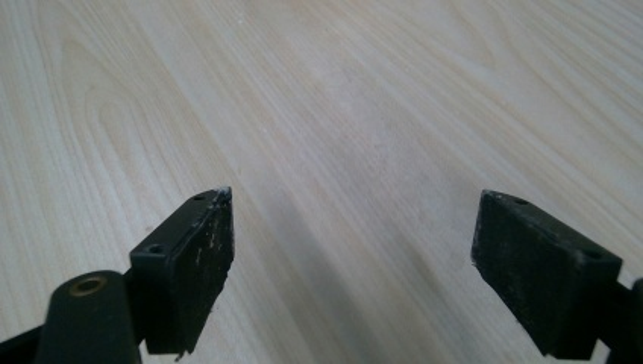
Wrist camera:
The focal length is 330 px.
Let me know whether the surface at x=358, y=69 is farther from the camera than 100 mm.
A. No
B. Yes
B

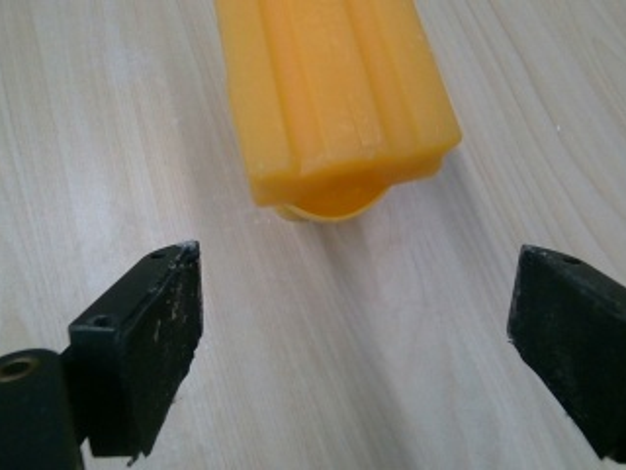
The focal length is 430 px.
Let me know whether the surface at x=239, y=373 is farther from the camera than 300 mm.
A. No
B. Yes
A

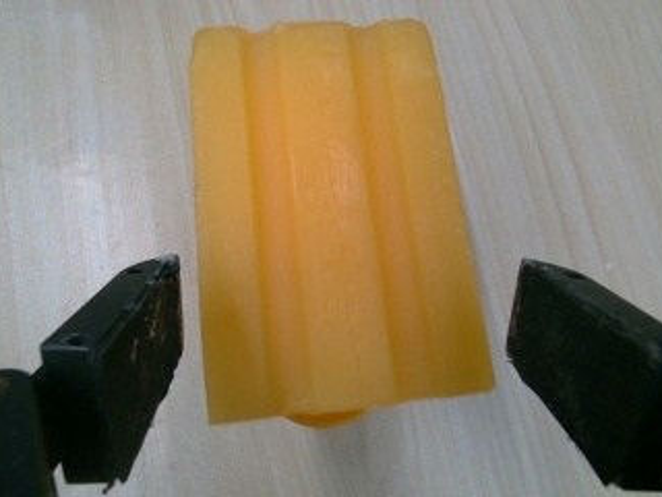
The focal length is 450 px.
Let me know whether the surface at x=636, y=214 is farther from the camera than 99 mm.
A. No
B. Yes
B

